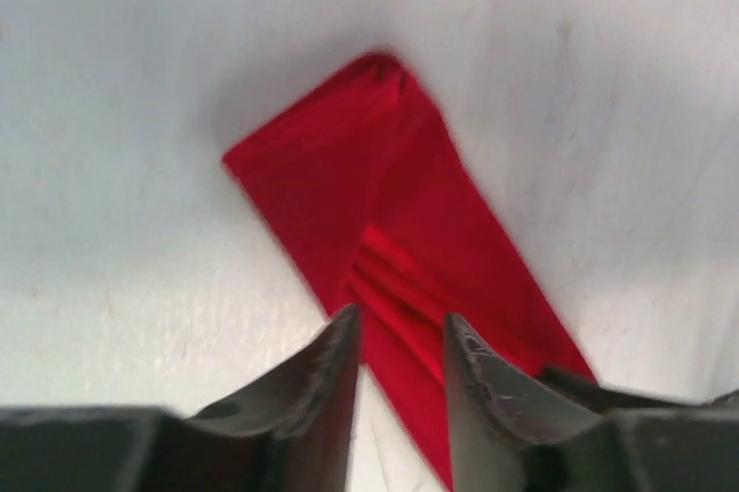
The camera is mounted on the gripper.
lateral correction for the long red packet = left
tool tip to the long red packet along axis (metres) = 0.065
